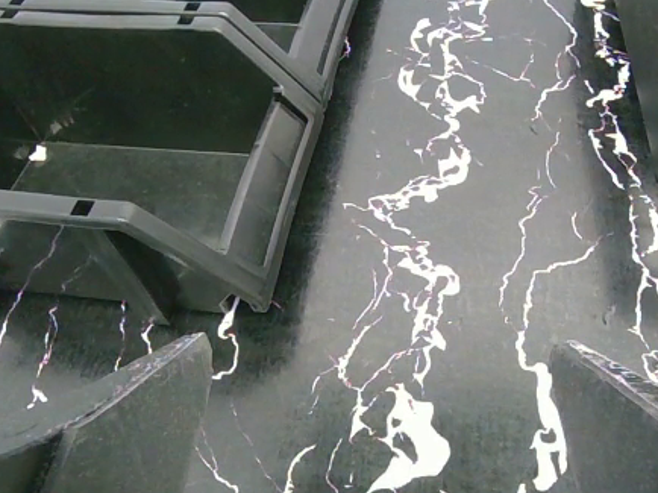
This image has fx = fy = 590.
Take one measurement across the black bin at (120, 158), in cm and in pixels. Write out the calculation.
True size ≈ 12.9 cm
Opposite edges: (105, 298), (113, 17)
Apparent size = √((113 - 105)² + (298 - 17)²) = 281 px
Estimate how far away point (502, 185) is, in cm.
30.7
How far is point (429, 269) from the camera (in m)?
0.280
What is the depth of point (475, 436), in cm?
23.5
